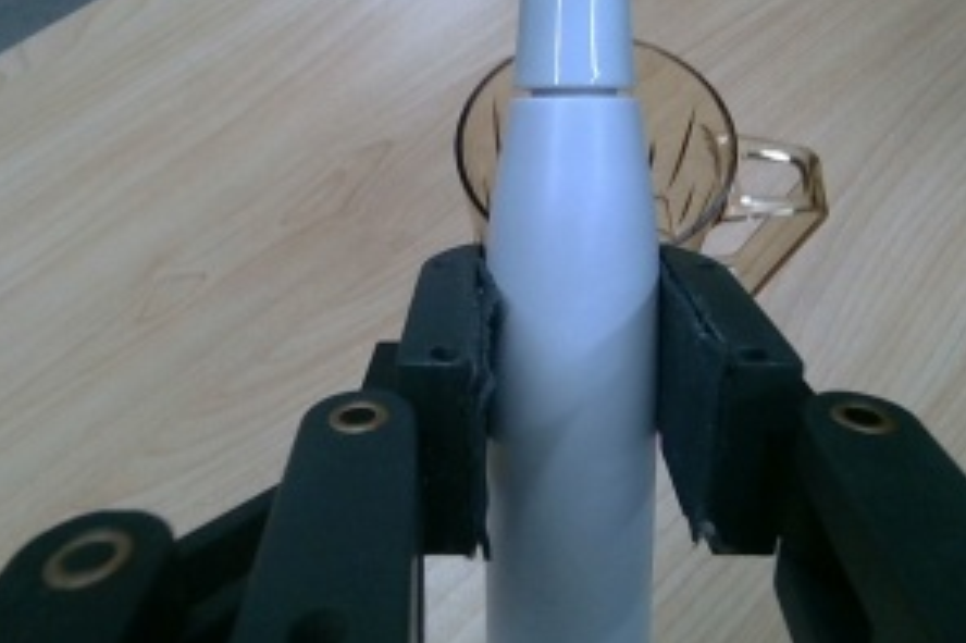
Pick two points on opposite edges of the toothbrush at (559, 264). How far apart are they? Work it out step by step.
Real span ≈ 2.2 cm
Edges: (491, 264), (657, 264)
Apparent span = 657 − 491 = 166 px
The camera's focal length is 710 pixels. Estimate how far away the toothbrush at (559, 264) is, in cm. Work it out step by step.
Distance from the camera = focal length × real span / apparent span = 710 × 2.2 / 166 = 9.4 cm
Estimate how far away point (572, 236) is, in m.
0.088
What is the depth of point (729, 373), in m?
0.074
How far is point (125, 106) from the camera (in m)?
0.343
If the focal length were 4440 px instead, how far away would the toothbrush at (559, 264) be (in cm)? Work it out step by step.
Distance from the camera = focal length × real span / apparent span = 4440 × 2.2 / 166 = 58.8 cm
